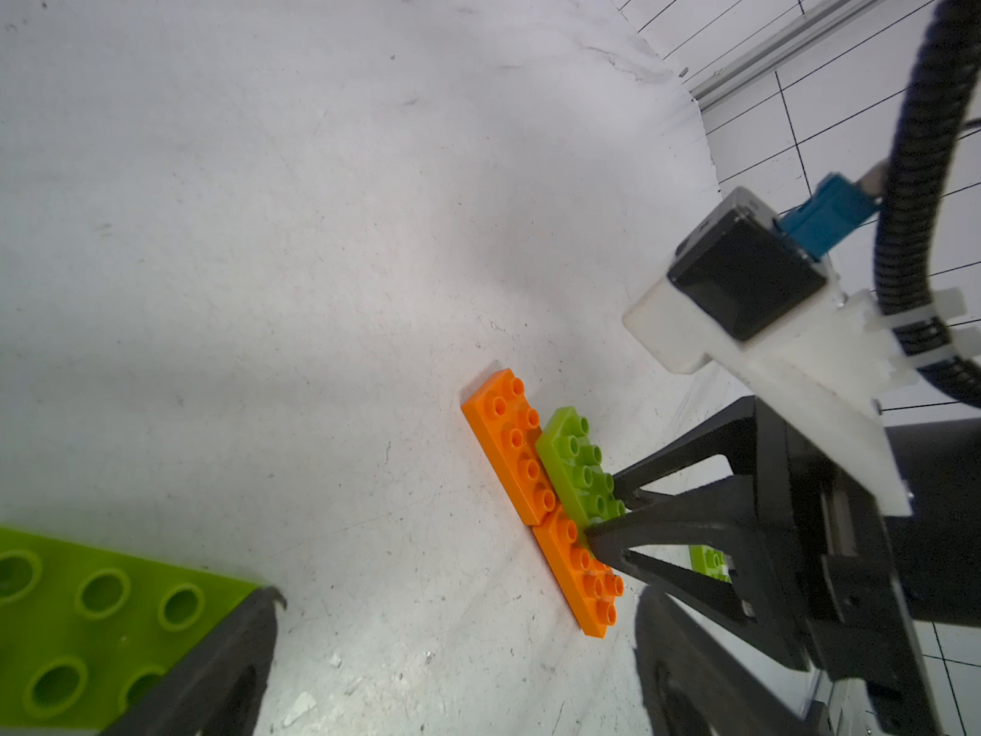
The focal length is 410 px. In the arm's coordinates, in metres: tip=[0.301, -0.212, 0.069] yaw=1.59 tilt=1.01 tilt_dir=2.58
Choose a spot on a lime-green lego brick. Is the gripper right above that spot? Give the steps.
Lime-green lego brick: at (61, 624)
Spot straight below the gripper: (328, 576)
Offset right in the image ≈ -0.065 m
Offset up in the image ≈ -0.002 m
Image right, in the arm's axes = (cos(yaw), sin(yaw)) = (cos(1.59), sin(1.59)) = (-0.019, 1.000)
Image up, in the arm's axes = (-sin(yaw), cos(yaw)) = (-1.000, -0.019)
Move = offset right * image right + offset up * image up = -0.065 * (-0.019, 1.000) + (-0.002) * (-1.000, -0.019) = (0.003, -0.065) m
Goal = tip + move = (0.301, -0.212) + (0.003, -0.065) = (0.304, -0.277) m
Length of the move = sqrt(0.003^2 + (-0.065)^2) = 0.065 m
Lined up (within 0.02 m)? 0.065 >= 0.02, so no
